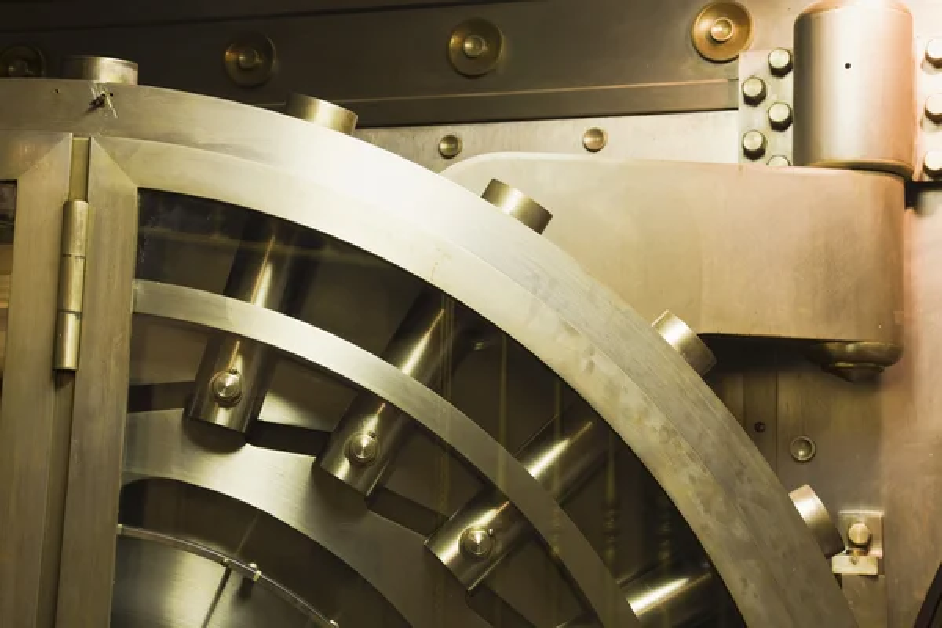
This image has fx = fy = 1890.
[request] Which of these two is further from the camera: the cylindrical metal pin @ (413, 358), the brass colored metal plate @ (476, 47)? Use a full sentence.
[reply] When the cylindrical metal pin @ (413, 358) and the brass colored metal plate @ (476, 47) are compared by camera distance, the farther is the brass colored metal plate.
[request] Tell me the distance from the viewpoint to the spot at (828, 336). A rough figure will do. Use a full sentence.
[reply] Measured from the camera, the spot at (828, 336) is 2.1 m away.
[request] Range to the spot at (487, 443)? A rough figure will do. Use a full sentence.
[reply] The scene depth at the spot at (487, 443) is 1.9 m.
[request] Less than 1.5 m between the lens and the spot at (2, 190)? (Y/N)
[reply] N.
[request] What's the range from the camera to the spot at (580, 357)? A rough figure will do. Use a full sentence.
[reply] The depth of the spot at (580, 357) is 1.9 m.
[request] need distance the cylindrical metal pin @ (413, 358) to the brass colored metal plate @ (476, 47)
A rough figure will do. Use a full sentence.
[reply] Between the cylindrical metal pin @ (413, 358) and the brass colored metal plate @ (476, 47), the distance is 0.6 m.
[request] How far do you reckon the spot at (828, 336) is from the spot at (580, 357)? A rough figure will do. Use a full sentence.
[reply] Between the spot at (828, 336) and the spot at (580, 357), the distance is 0.4 m.
